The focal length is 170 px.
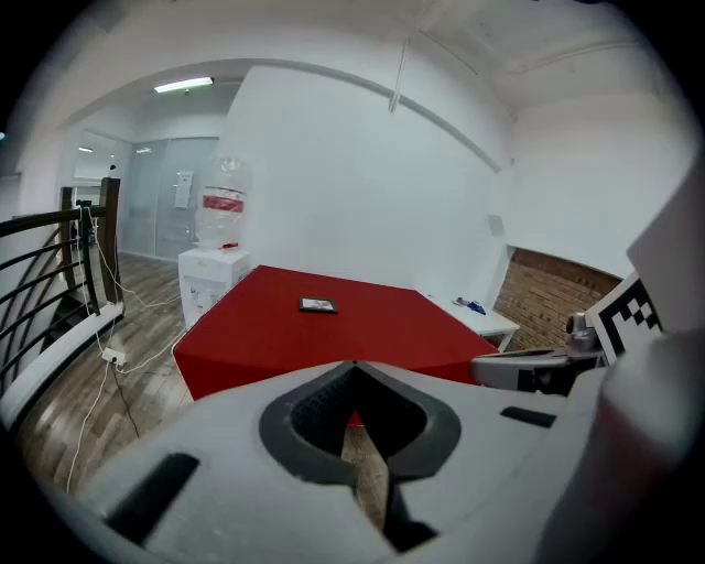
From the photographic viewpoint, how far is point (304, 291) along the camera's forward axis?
30.83 inches

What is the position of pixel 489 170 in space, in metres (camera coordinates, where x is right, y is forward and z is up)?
(1.322, 1.149, 1.077)

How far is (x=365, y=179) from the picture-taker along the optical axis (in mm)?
977

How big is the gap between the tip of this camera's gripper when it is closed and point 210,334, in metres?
0.459

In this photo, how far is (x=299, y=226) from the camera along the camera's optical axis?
3.224 ft

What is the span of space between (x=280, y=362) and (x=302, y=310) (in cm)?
27.4

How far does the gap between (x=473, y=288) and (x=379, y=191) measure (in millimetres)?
1362

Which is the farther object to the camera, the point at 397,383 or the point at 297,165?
the point at 297,165

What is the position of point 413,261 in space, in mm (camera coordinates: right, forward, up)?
(478, 1246, 157)

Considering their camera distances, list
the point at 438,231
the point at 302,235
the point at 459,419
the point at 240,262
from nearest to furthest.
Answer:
the point at 459,419
the point at 240,262
the point at 302,235
the point at 438,231

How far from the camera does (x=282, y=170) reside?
0.850 meters

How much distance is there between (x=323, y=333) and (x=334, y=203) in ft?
2.669

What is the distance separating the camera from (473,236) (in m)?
1.315

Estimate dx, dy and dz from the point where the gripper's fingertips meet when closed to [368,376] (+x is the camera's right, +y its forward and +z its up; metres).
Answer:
(0.002, -0.020, -0.002)

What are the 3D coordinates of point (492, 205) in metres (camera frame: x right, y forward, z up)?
(1.392, 1.272, 0.757)

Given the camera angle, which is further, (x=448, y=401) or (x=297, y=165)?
(x=297, y=165)

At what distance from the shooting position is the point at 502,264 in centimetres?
139.1

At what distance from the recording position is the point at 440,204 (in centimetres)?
114.7

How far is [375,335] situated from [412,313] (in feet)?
1.195

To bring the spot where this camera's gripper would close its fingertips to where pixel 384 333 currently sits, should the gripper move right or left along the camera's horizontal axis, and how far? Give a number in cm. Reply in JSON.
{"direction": "right", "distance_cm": 11.4}

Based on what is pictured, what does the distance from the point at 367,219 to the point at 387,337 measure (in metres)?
0.789

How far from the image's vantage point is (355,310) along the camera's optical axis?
0.729 metres

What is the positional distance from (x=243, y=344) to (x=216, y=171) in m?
0.751

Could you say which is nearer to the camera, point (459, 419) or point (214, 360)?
point (459, 419)

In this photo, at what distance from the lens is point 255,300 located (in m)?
0.586

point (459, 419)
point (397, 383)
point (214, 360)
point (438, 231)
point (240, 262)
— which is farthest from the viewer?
point (438, 231)

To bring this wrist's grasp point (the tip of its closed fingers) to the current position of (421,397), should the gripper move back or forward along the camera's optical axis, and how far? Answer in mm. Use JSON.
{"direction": "back", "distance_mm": 47}
